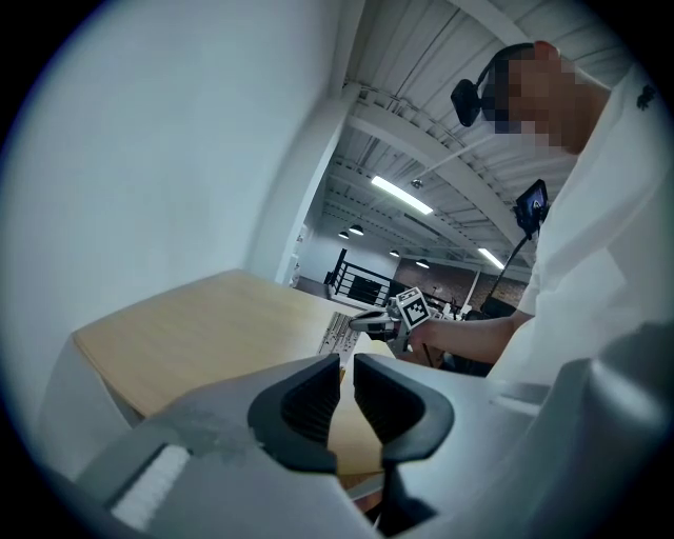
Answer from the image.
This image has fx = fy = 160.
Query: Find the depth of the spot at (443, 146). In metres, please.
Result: About 1.687 metres.
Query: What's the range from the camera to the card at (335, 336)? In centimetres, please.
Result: About 39.9 centimetres.
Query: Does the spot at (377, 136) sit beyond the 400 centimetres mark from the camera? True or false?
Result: False.
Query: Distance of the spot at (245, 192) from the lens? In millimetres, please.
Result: About 802 millimetres.
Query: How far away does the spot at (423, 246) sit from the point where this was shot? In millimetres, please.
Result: About 4519 millimetres.
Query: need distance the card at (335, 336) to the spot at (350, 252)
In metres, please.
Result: About 4.384 metres.
